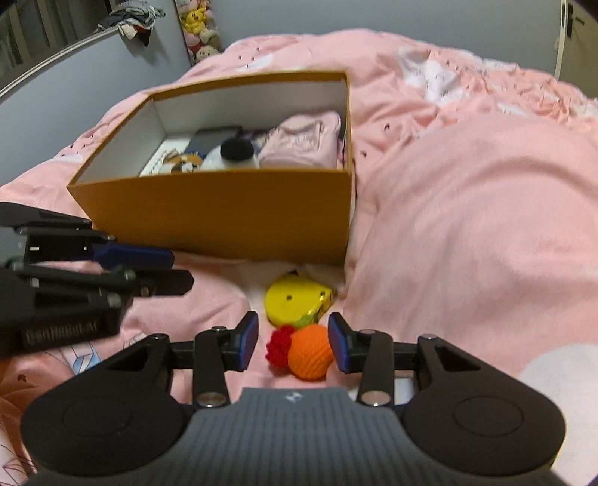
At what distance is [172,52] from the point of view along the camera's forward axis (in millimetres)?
1522

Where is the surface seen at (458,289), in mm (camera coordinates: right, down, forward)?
(82, 19, 123)

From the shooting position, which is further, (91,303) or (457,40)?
(457,40)

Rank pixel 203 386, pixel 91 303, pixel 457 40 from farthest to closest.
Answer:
1. pixel 457 40
2. pixel 91 303
3. pixel 203 386

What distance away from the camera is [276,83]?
0.33 meters

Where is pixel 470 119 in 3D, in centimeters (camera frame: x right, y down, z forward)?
(18.2, -13.7, 22.4)

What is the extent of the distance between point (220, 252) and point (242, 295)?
0.05 meters

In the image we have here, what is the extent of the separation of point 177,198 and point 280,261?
11.9 centimetres

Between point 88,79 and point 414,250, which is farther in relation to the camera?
point 88,79

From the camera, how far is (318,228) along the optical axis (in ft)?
0.77

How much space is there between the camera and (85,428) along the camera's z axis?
35 millimetres

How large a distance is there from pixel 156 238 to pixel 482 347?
30.1 centimetres

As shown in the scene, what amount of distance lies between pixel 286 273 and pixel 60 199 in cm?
33.4

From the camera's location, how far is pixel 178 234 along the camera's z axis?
0.27 meters

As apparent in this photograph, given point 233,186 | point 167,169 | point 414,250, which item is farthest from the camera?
point 167,169

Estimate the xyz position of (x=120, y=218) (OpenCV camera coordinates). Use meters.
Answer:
(-0.187, -0.036, 0.258)

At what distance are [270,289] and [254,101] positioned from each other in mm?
266

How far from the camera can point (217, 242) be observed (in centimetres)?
27.0

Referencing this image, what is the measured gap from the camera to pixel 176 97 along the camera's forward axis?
1.145 ft

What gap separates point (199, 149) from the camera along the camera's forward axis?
1.185 ft

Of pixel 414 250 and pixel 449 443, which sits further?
pixel 414 250

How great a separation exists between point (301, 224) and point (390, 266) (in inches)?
3.37

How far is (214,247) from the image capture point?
0.916ft
